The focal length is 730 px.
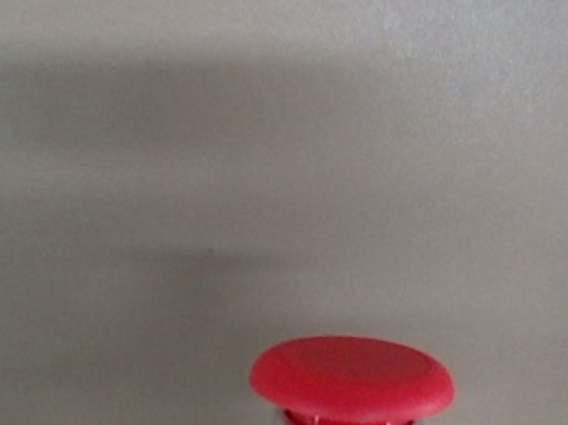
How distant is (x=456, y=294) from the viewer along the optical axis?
10.19 inches

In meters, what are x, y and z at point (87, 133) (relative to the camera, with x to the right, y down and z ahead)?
(-0.063, -0.025, 0.254)

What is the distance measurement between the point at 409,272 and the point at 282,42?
9.0 centimetres

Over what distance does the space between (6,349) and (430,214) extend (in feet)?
0.518

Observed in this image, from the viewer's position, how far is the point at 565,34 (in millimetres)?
238

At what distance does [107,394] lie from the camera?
273mm

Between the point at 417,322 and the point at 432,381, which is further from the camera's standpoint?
the point at 417,322

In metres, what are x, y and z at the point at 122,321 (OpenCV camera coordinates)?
(-0.056, 0.039, 0.267)

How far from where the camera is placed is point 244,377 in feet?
0.883

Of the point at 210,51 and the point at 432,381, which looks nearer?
the point at 432,381

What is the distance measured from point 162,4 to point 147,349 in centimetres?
11.8

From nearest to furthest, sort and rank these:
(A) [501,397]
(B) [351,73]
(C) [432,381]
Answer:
1. (C) [432,381]
2. (B) [351,73]
3. (A) [501,397]

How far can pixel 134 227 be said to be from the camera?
26.0cm

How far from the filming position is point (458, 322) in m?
0.261

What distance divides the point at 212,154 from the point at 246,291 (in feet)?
0.162

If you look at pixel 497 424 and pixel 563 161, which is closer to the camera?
pixel 563 161

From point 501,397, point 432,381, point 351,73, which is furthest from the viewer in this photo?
point 501,397

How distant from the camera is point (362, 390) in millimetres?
124

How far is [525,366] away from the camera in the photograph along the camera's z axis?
263 millimetres

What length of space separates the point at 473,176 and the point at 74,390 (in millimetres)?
164

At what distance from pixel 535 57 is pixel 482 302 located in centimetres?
8.9

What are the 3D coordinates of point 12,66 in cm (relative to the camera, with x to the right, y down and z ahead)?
(-8.5, -4.6, 25.1)

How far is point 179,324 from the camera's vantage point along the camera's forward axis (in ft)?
0.874
